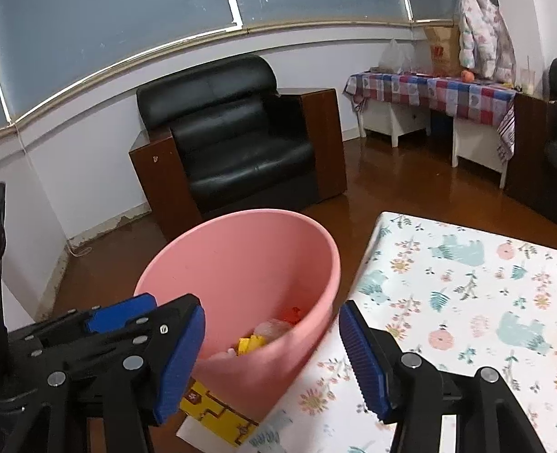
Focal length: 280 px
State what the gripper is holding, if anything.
nothing; the jaws are open

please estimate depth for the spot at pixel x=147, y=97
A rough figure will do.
1311 mm.

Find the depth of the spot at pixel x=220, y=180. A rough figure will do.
1079 mm.

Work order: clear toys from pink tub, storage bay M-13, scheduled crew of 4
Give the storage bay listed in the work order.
M-13

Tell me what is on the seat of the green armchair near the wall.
The armchair near the wall is black, not green, and its seat looks empty.

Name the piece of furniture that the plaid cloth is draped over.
a small white table

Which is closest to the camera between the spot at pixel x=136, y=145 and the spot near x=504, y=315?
The spot near x=504, y=315.

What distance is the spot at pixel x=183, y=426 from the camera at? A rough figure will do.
385 mm.

